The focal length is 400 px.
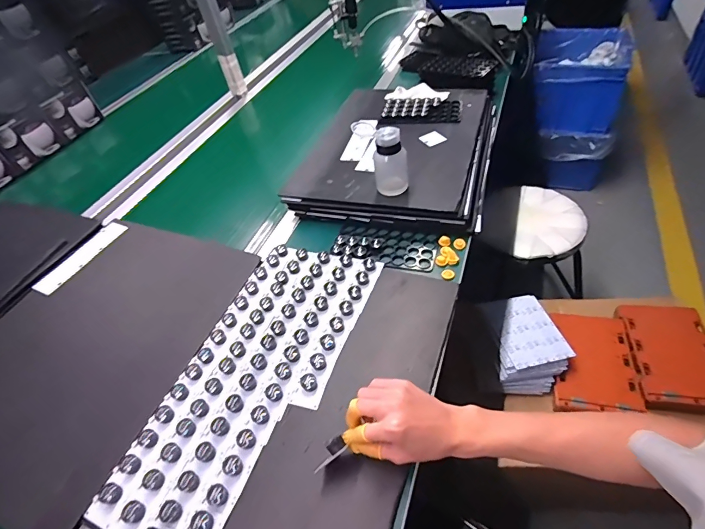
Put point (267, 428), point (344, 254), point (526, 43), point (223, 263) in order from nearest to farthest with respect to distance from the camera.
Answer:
point (267, 428)
point (344, 254)
point (223, 263)
point (526, 43)

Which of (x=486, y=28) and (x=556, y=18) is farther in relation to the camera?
(x=556, y=18)

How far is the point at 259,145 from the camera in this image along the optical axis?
1458 mm

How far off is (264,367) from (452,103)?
75.8cm

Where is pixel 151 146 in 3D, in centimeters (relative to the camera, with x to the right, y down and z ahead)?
(-71.9, -42.5, 144.0)

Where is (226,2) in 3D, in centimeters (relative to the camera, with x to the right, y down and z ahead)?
(-54.8, -114.3, 174.6)

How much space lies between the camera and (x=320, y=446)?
1.677ft

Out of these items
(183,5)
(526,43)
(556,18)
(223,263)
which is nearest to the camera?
(223,263)

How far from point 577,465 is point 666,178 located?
1.623 meters

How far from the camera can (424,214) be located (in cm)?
72.3

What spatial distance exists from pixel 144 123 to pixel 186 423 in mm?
1235

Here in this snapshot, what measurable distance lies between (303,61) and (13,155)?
0.950 metres

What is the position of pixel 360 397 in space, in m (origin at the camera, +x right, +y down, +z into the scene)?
(0.009, 0.154, 0.459)

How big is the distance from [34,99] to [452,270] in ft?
3.994

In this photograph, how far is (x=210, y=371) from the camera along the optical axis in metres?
0.596

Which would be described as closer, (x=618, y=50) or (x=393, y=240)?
(x=393, y=240)

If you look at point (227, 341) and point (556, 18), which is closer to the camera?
point (227, 341)

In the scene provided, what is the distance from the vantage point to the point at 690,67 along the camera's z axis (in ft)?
6.541

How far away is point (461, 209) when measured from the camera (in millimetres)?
704

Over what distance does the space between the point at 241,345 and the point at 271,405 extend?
111 mm

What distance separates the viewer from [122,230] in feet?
2.607

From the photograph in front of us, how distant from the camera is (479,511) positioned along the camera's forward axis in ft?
3.194

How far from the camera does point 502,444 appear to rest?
0.423m
